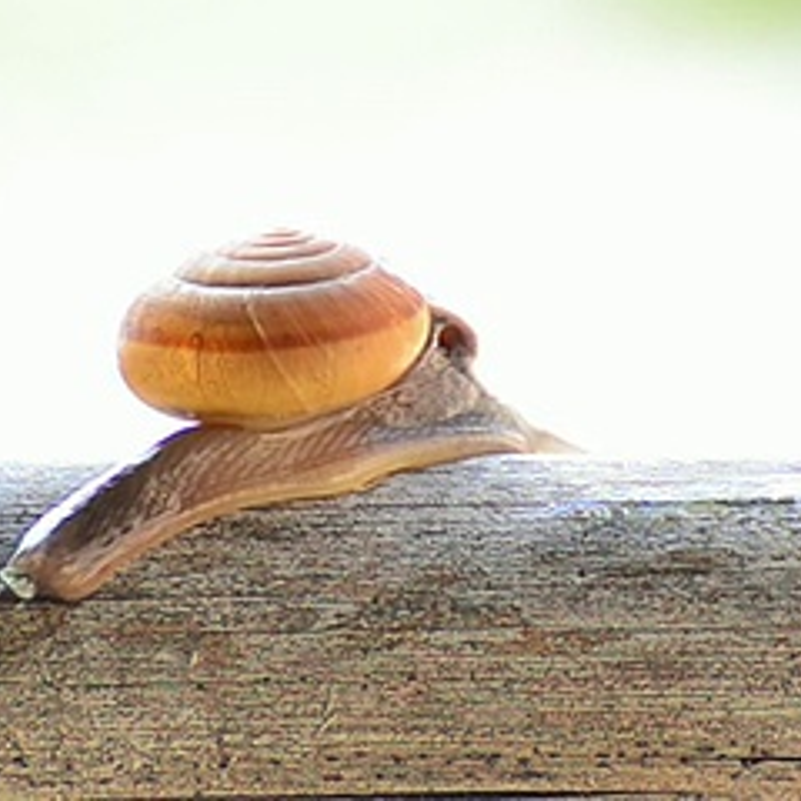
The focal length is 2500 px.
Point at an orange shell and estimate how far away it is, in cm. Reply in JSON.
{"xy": [272, 332], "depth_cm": 13.8}
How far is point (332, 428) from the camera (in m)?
0.137
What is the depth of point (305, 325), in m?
0.138
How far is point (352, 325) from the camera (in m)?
0.140
